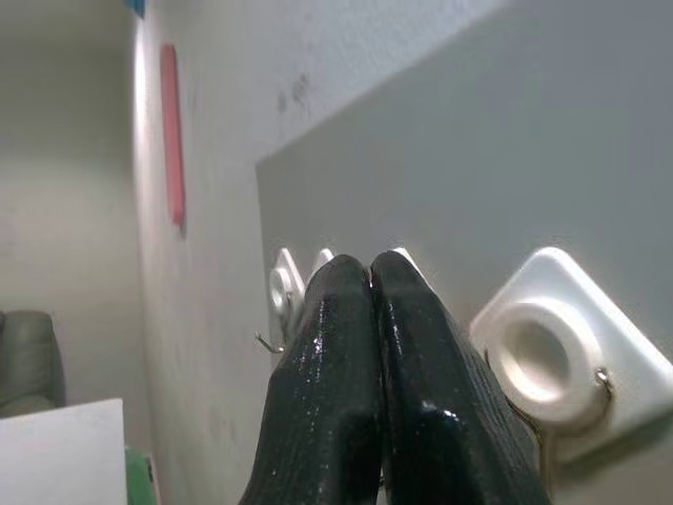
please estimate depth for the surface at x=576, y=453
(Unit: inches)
4.1 in.
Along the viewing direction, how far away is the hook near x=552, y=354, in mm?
105 mm.
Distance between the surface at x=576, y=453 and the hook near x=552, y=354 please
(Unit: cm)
2.5 cm.
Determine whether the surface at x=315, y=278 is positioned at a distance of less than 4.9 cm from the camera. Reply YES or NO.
NO.
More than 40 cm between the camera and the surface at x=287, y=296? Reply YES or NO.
NO.
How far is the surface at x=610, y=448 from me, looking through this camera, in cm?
10.1 cm.
